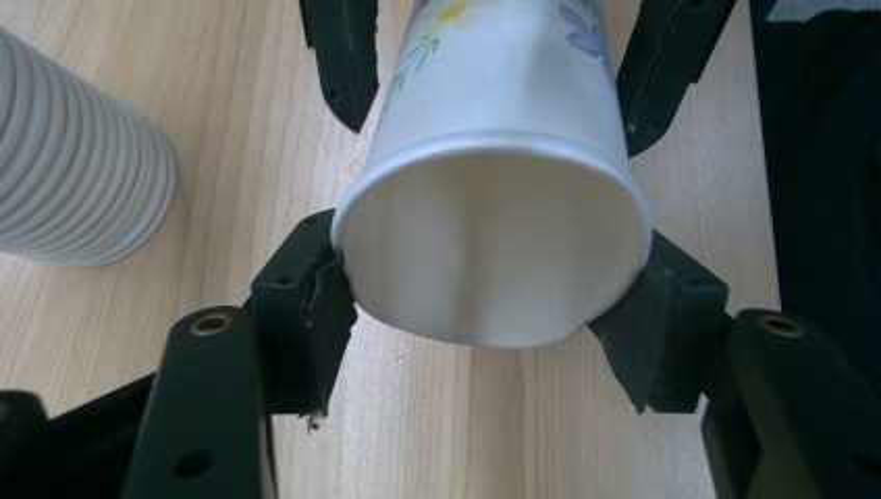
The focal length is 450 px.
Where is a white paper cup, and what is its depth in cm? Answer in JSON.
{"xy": [493, 219], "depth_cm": 7.7}
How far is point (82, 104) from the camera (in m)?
0.156
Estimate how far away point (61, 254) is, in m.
0.174
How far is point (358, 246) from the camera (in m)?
0.083
